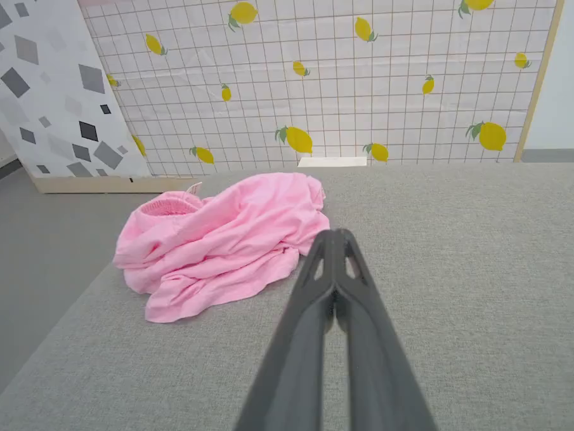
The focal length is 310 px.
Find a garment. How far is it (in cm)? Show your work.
Position in the image: (203, 249)
Edges: (208, 198), (242, 297)
Apparent size = √((242 - 208)² + (297 - 198)²) = 105 px
Real size ≈ 9.5 cm
Distance = focal length × real size / apparent size = 310 × 9.5 / 105 = 28.0 cm
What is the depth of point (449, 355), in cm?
22.2
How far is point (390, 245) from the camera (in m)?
0.32
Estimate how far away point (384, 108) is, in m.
0.89
